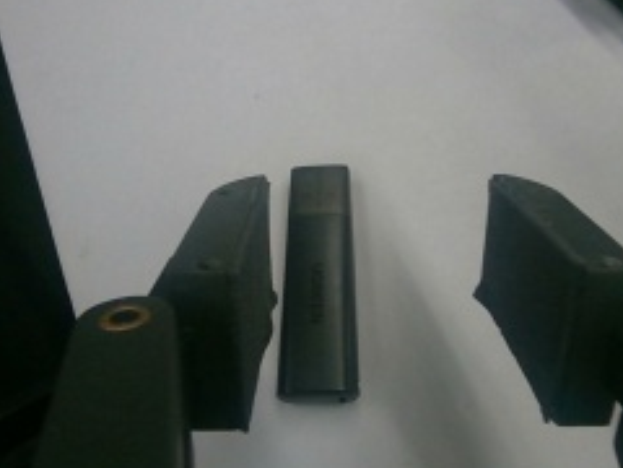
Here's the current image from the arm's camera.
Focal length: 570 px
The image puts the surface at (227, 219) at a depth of 9.2 centimeters.
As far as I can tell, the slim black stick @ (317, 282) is 13.5 centimeters from the camera.
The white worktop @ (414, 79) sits 17.0 centimeters from the camera.
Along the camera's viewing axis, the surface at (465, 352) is 13.0 centimeters out.
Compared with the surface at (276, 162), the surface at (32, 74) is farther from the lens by 2.9 centimeters.
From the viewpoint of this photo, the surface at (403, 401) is 12.7 centimeters away.
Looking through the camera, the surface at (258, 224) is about 9.3 centimeters away.
